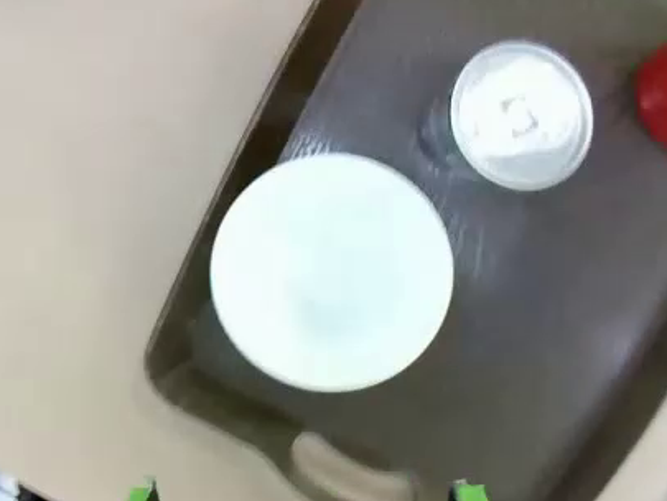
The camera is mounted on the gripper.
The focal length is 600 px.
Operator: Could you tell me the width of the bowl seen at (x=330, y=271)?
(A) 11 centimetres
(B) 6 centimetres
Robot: A
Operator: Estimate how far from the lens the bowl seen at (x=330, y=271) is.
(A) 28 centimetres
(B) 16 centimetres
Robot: A
